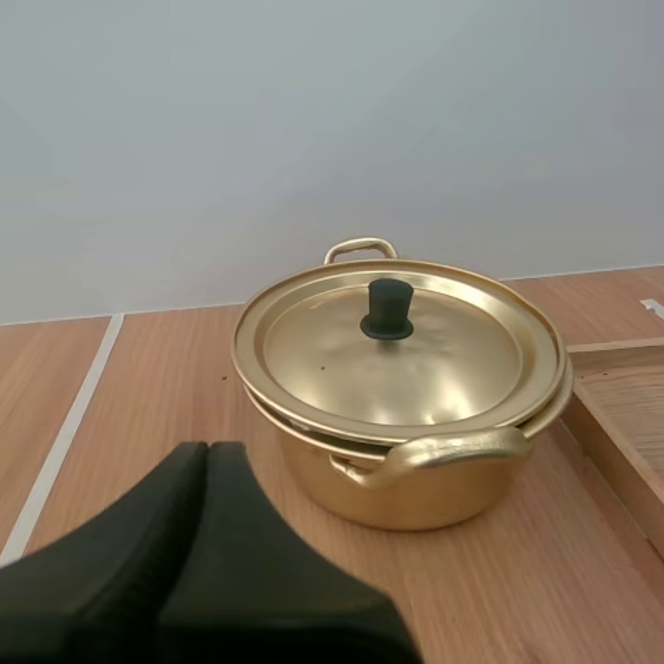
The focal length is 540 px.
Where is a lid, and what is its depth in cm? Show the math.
Location: (389, 352)
Edges: (252, 301), (544, 405)
Size in pixels = √((544 − 252)² + (405 − 301)²) = 310 px
True size ≈ 16.7 cm
Distance = focal length × true size / size in pixels = 540 × 16.7 / 310 = 29.1 cm
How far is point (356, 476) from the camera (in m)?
0.228
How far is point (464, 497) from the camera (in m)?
0.245
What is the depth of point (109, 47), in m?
0.390
